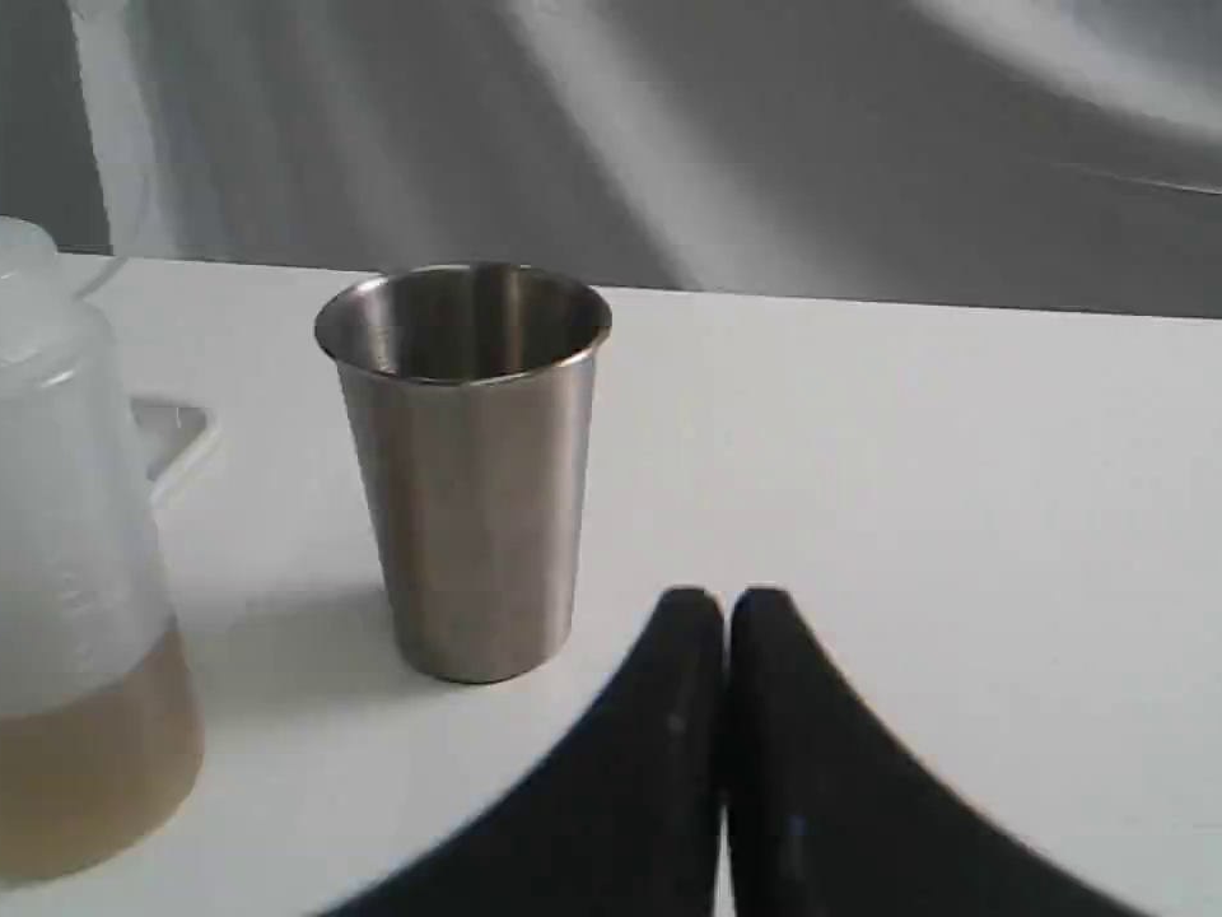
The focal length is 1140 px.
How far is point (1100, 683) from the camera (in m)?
0.420
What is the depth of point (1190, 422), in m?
0.619
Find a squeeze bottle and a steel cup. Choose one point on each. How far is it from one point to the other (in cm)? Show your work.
Squeeze bottle: at (22, 559), depth ≈ 27.2 cm
Steel cup: at (467, 473), depth ≈ 33.6 cm
Offset across the image ≈ 9.3 cm
Depth offset = 33.6 - 27.2 = 6.4 cm
Distance = √(offset across the image² + depth offset²) = √(9.3² + 6.4²) = 11.3 cm
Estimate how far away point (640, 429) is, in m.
0.552
